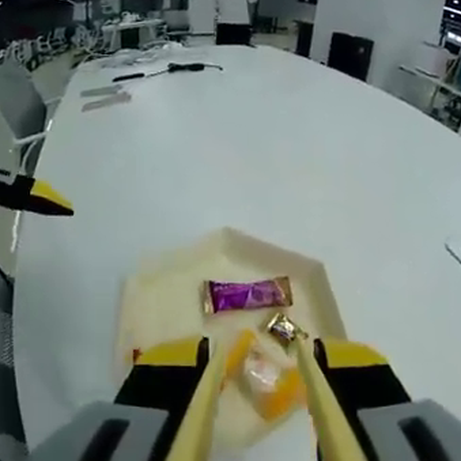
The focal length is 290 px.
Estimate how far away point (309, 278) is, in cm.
28.9
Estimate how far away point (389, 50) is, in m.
2.281
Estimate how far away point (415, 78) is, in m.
2.537
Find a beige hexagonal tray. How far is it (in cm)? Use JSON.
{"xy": [162, 298], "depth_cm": 26.7}
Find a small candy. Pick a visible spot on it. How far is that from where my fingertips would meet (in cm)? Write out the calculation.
Where the fingertips would meet: at (288, 332), depth ≈ 12.8 cm
Small candy: at (267, 293), depth ≈ 26.9 cm
Forward = object depth - fingertip depth = 26.9 - 12.8 = 14.1 cm
Right of the fingertips ≈ -0.9 cm
Down from the fingertips ≈ 2.0 cm
Straight-line distance = √(forward² + right² + down²) = √(14.1² + (-0.9)² + 2.0²) = 14.3 cm
